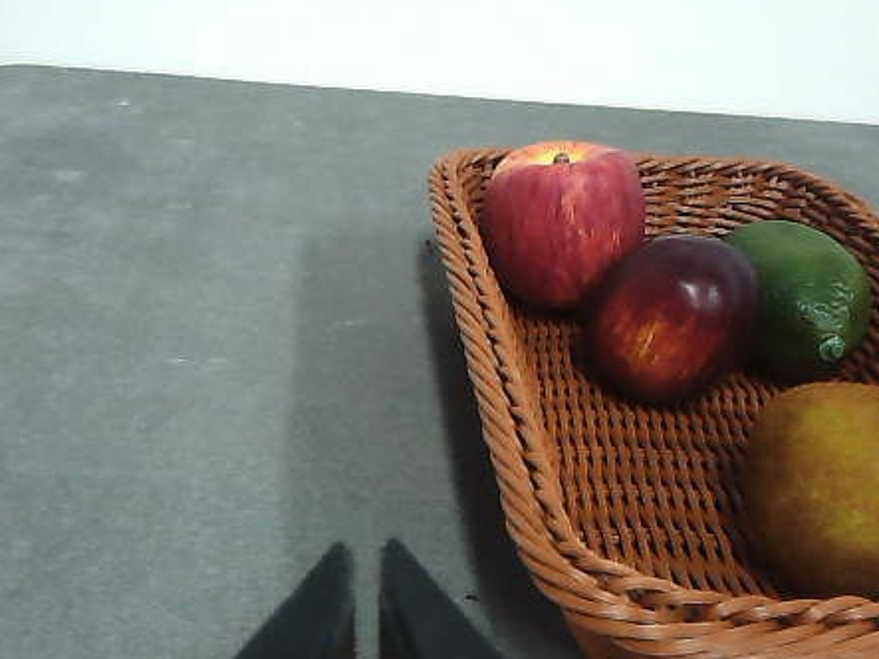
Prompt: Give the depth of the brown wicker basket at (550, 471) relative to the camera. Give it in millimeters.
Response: 229 millimeters

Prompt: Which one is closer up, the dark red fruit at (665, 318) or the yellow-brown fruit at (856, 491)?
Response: the yellow-brown fruit

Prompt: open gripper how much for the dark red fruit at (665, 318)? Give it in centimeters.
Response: 5.8 centimeters

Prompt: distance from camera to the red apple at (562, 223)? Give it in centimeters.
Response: 36.5 centimeters

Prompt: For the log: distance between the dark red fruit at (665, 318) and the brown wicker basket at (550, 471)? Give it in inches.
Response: 4.6 inches

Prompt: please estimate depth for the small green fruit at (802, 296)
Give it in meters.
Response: 0.343 meters

